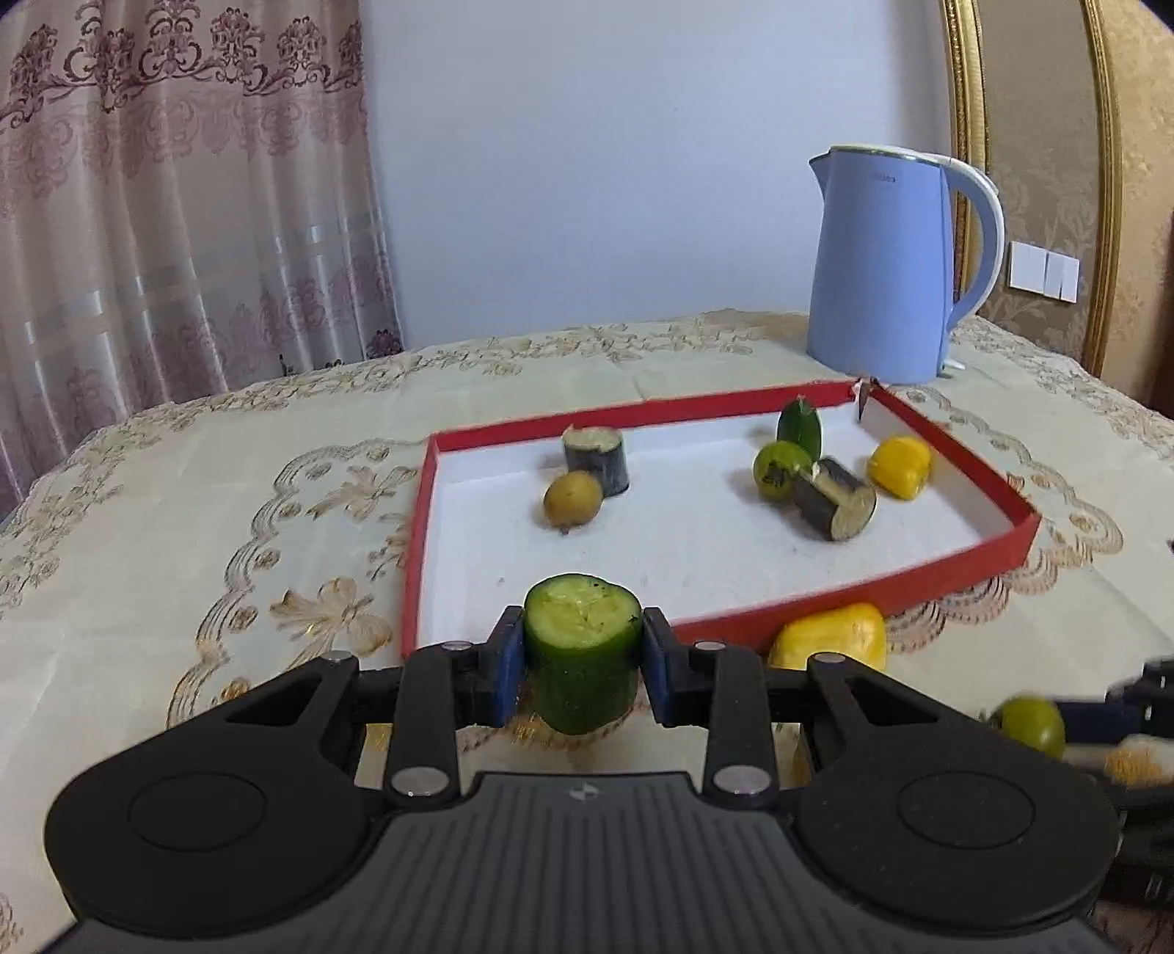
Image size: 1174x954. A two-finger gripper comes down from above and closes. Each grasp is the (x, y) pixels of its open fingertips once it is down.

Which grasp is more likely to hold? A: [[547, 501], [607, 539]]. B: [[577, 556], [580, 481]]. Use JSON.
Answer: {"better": "A", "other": "blocked"}

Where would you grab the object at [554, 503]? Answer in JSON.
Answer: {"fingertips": [[530, 506], [624, 531]]}

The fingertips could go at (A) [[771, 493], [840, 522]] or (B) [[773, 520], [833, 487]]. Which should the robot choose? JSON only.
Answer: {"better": "B", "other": "too_narrow"}

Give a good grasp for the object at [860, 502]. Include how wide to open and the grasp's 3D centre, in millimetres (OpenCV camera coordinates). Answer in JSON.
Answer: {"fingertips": [[740, 484], [880, 529]], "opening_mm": 87, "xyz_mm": [125, 10, 288]}

